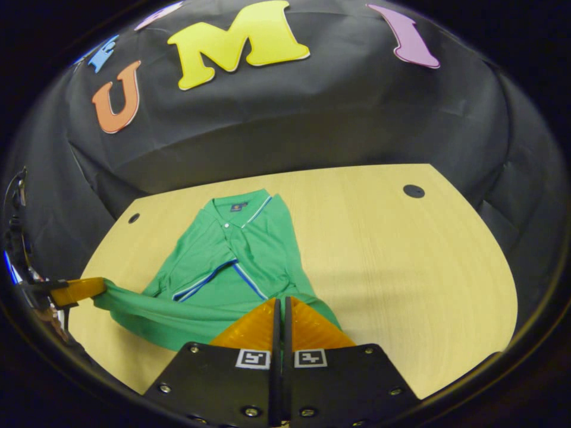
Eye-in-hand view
<question>Find the distance between the surface at (302, 226) and the camera.
[a] 0.35 m [b] 0.21 m</question>
<answer>a</answer>
<question>Is the surface at (241, 239) out past 0.7 m from the camera?
[a] No [b] Yes</question>
<answer>a</answer>
<question>how much further back is the surface at (202, 112) compared to the surface at (189, 271)
[a] 0.09 m [b] 0.13 m [c] 0.28 m [d] 0.19 m</question>
<answer>b</answer>
